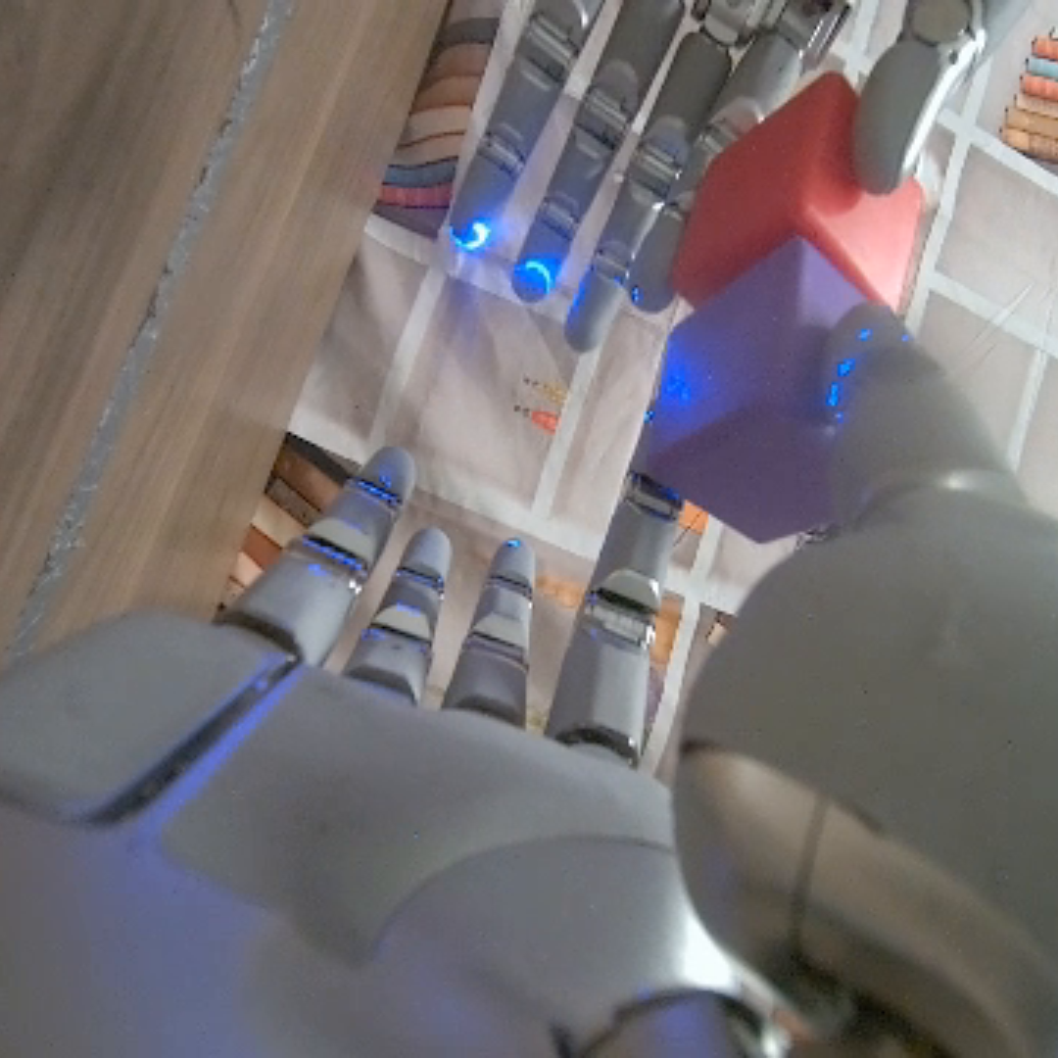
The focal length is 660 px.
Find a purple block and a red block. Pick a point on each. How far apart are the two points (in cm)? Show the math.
Purple block: at (742, 409), depth ≈ 12.7 cm
Red block: at (780, 189), depth ≈ 14.7 cm
Offset across the image ≈ 5.1 cm
Depth offset = 14.7 - 12.7 = 2.0 cm
Total distance = √(offset across the image² + depth offset²) = √(5.1² + 2.0²) = 5.5 cm
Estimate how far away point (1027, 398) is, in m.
0.66
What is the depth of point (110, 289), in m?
0.24
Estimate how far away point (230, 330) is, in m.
0.35
